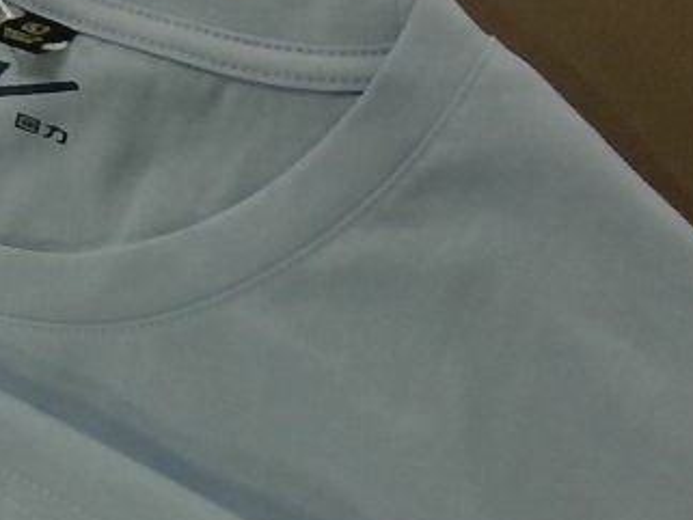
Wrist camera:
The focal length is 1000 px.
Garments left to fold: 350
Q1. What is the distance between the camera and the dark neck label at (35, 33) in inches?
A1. 9.3

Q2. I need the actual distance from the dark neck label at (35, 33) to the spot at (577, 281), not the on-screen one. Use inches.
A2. 5.5

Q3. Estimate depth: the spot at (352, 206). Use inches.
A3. 8.9

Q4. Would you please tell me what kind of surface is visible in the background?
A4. A plain brown surface is visible in the top right corner.

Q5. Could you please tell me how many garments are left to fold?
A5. There are 350 garments left to fold.

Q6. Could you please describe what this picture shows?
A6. The picture shows a close-up of a light greyish-blue shirt with a round neckline, with a dark label and some dark printing visible inside the collar.

